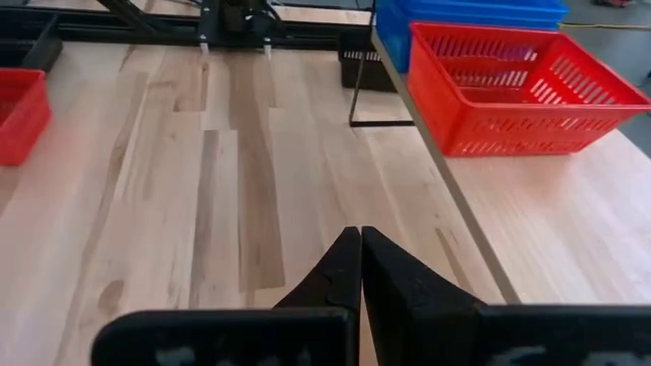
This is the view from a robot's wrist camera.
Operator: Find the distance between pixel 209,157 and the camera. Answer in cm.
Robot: 42.0 cm
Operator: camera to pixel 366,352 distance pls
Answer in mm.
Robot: 293 mm
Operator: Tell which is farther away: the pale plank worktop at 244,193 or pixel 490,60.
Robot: the pale plank worktop at 244,193
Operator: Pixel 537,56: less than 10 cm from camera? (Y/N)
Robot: N
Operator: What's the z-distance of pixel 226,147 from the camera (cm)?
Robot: 43.5 cm
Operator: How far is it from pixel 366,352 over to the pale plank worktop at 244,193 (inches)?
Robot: 8.5 in
